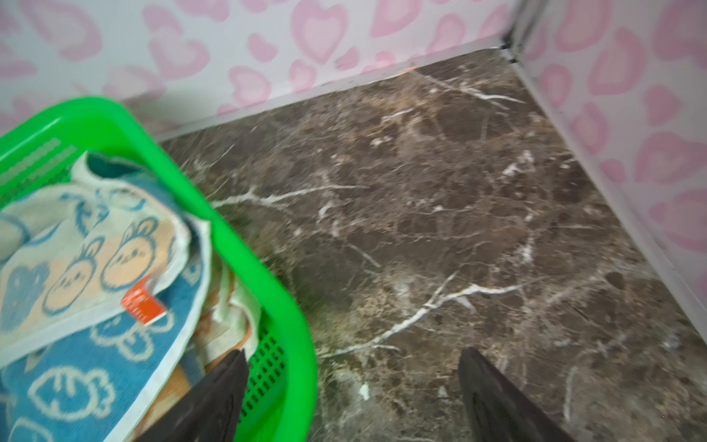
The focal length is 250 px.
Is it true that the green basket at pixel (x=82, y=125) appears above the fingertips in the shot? yes
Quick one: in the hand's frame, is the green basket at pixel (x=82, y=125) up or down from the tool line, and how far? up 5.6 cm
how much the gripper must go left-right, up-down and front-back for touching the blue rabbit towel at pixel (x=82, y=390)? left 19.4 cm, down 9.5 cm, forward 4.9 cm
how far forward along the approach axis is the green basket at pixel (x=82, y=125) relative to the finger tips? roughly 20.8 cm
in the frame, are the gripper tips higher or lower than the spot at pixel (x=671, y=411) higher
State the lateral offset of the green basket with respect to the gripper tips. left 27.2 cm
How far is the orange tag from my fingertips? roughly 17.5 cm
